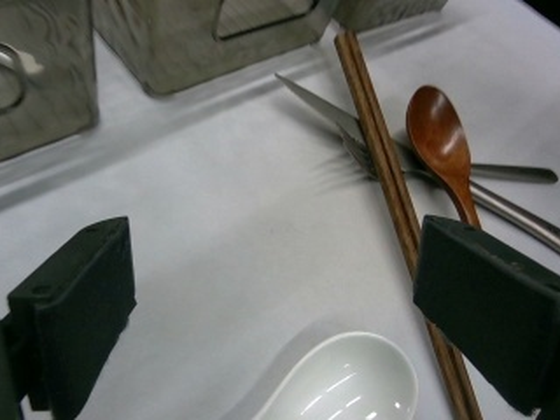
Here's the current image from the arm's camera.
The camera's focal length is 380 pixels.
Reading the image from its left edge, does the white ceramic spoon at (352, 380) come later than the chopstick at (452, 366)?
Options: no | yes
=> no
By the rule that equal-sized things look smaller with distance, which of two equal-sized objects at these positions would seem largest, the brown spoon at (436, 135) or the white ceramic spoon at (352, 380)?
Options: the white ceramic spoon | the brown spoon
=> the white ceramic spoon
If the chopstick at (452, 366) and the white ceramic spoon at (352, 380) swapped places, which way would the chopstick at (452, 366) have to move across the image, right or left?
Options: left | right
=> left
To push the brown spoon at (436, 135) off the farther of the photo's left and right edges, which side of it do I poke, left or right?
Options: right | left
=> right
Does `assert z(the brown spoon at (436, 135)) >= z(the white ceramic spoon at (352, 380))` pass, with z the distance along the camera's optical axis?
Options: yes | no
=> yes
